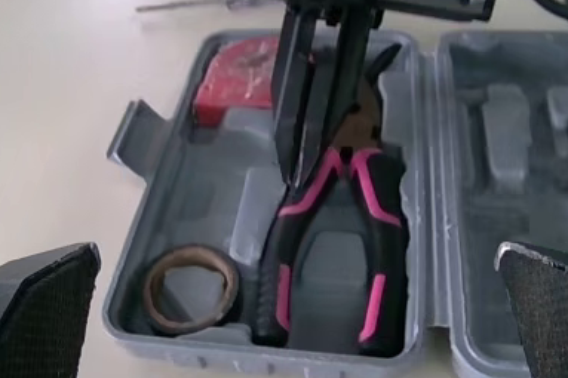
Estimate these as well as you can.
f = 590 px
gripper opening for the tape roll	3.9 cm
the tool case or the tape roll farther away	the tool case
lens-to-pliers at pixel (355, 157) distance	26.0 cm
